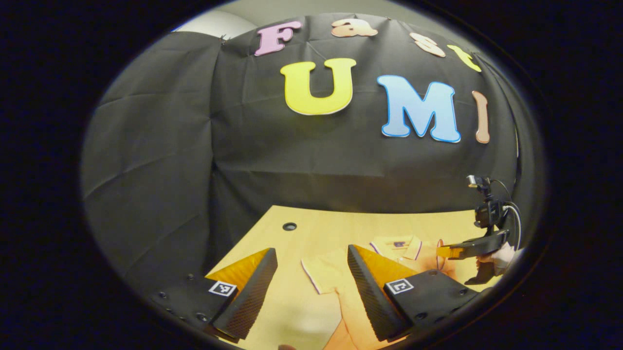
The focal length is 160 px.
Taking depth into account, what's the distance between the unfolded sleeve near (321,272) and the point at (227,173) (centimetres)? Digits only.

79.3

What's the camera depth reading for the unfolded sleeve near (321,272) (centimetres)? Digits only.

35.6

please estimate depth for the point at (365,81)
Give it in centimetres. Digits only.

56.4

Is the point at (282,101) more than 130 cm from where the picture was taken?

no

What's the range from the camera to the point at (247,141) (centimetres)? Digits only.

77.4

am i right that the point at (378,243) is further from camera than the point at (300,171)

no

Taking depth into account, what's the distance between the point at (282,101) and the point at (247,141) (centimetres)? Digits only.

29.9

